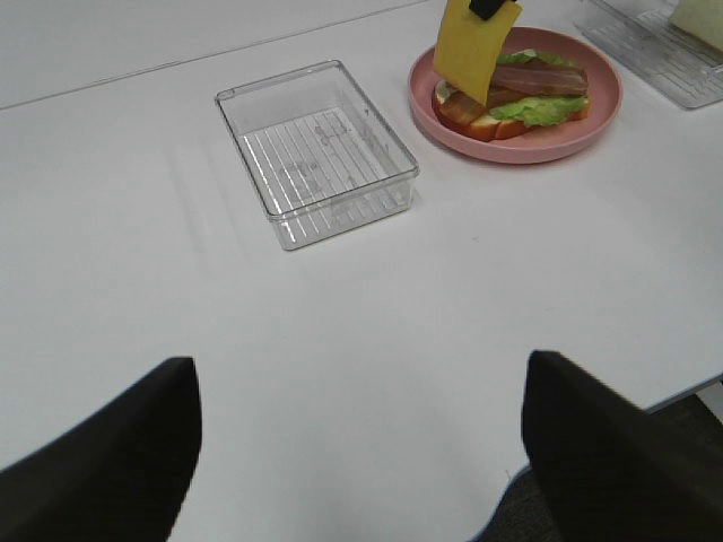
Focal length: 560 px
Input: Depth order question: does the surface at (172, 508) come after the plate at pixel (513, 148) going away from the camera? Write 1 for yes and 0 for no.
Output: 0
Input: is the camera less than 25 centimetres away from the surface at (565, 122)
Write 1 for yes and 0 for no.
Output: 0
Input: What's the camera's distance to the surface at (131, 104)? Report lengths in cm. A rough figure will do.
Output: Relative to the camera, the surface at (131, 104) sits at a depth of 62 centimetres.
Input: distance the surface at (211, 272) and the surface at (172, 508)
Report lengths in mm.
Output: Measured in 3D, the distance from the surface at (211, 272) to the surface at (172, 508) is 368 millimetres.
